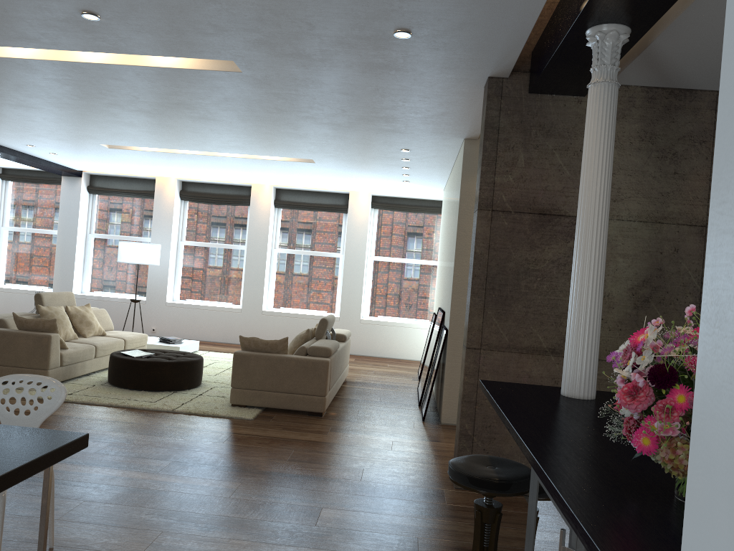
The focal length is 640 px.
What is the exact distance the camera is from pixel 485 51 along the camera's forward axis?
13.5ft

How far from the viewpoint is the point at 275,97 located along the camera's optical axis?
5645mm

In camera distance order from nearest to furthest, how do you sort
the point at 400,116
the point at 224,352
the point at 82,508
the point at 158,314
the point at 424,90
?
the point at 82,508
the point at 424,90
the point at 400,116
the point at 224,352
the point at 158,314

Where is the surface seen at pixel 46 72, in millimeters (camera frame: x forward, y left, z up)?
(5449, 2743, 1742)

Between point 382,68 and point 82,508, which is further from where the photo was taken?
point 382,68

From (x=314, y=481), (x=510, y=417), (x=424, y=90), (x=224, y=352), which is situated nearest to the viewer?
(x=510, y=417)

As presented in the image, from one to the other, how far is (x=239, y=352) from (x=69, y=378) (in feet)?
7.02

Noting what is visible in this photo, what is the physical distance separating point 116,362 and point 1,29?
12.3 ft

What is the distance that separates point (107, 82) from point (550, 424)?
4.85 m

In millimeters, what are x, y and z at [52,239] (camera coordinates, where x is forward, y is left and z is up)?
(12464, 6163, 696)

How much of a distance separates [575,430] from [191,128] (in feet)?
19.5

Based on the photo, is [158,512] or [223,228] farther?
[223,228]

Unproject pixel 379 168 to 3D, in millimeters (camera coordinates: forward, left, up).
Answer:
(8967, -177, 1502)

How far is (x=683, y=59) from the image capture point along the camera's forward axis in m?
3.98

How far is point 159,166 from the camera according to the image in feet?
34.6

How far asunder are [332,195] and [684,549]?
1128 cm

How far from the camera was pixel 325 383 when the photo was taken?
6.51 m

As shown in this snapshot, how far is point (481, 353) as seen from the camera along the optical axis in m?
4.60

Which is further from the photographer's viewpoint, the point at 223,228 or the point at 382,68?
the point at 223,228

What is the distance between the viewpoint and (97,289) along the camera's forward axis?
40.7 ft

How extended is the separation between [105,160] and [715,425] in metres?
10.7

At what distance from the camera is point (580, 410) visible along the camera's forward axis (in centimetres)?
301

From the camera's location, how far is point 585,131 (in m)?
3.41
